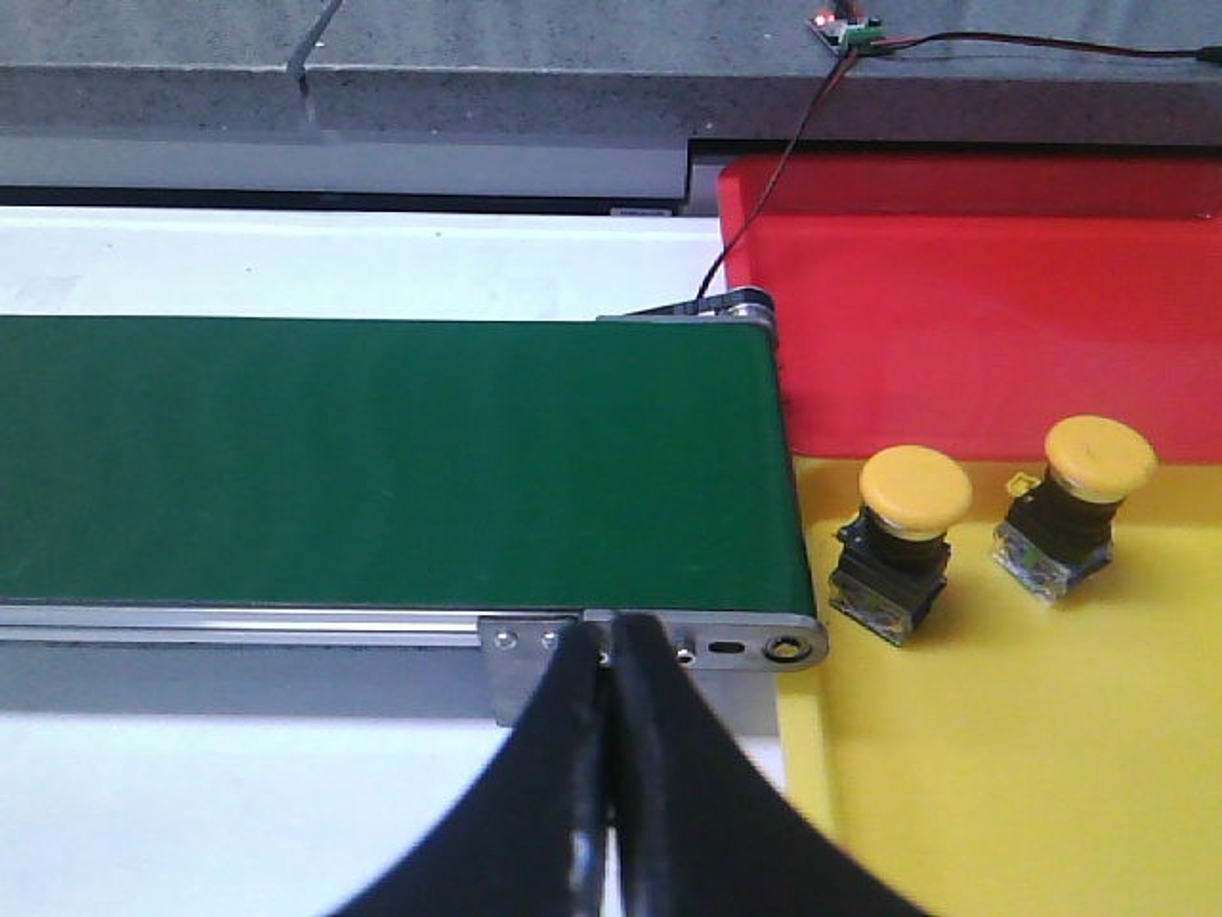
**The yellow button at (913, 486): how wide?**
Roughly 3.6 cm.

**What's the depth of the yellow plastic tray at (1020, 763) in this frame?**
That's 34.1 cm.

